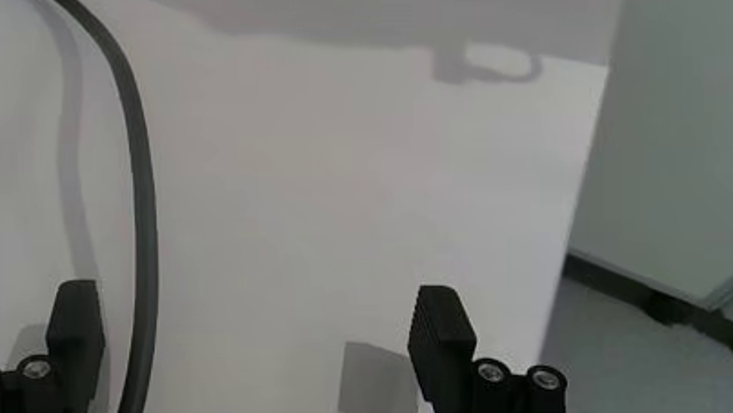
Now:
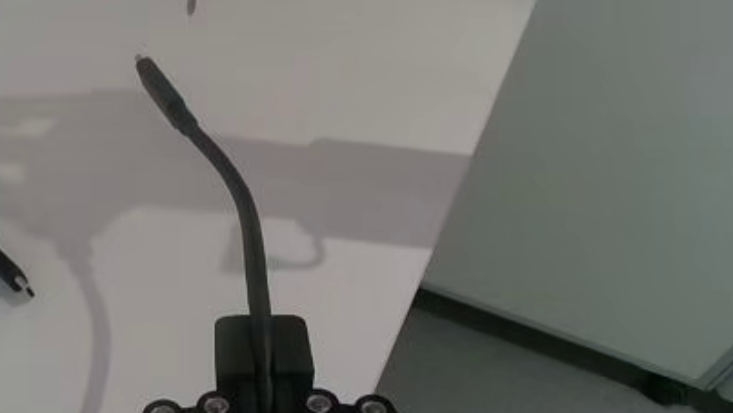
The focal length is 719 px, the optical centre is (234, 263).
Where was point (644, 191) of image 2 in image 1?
[684, 96]
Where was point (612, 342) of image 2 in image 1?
[623, 258]
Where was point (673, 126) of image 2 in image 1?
[730, 22]
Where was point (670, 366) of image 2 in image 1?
[680, 284]
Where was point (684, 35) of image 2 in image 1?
out of view
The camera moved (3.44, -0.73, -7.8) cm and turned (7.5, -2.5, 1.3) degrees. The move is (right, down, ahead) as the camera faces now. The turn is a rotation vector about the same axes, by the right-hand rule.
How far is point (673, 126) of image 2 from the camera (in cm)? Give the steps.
Same point in image 1: (730, 22)
Lens distortion: too large to triangulate
Estimated depth ~ 79.5 cm
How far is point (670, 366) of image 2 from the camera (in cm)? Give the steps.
Same point in image 1: (680, 284)
Lens distortion: small
Without the rotation = (680, 284) rotated by (-7.5, 2.5, -1.3) degrees = (732, 370)
Parallax in x = 732 - 670 = 62 px
Pixels from centre = 732 - 234 = 498 px
Depth = (focal length * move right - pixels from centre * move ahead) / parallax = (719 * 3.44 - 498 * (-7.8)) / 62 = (2473.36 - (-3884.4)) / 62 = 6357.76 / 62 = 102.5 cm
